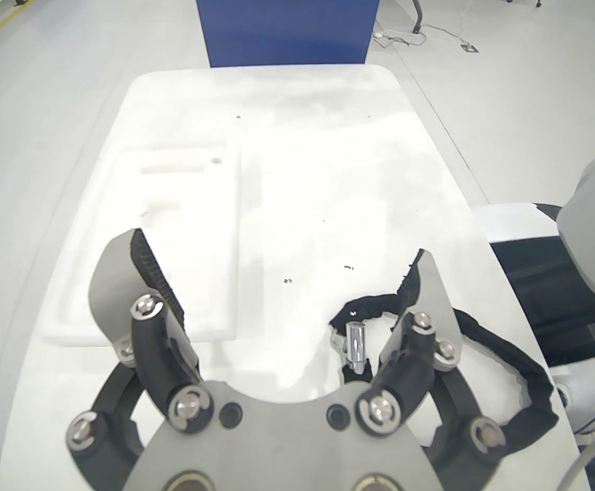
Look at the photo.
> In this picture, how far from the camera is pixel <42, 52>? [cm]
Looks like 171.6cm.
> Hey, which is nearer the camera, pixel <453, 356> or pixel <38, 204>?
Pixel <453, 356> is closest.
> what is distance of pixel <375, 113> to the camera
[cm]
49.7cm or so.
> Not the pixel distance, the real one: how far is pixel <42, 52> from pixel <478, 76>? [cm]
Just about 341.2cm.
